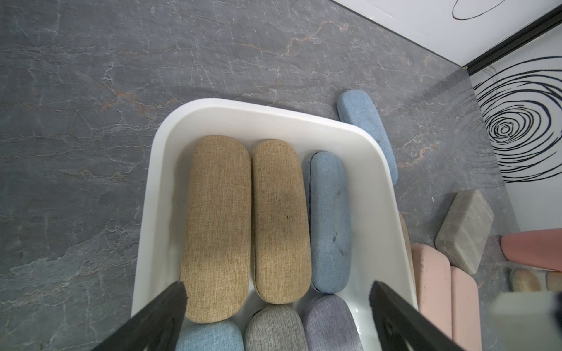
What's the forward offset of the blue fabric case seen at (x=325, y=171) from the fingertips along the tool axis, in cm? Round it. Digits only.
16
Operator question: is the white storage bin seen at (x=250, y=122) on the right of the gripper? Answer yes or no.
No.
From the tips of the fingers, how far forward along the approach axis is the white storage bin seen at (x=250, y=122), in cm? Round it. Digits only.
14
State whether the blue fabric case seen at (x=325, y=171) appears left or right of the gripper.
right
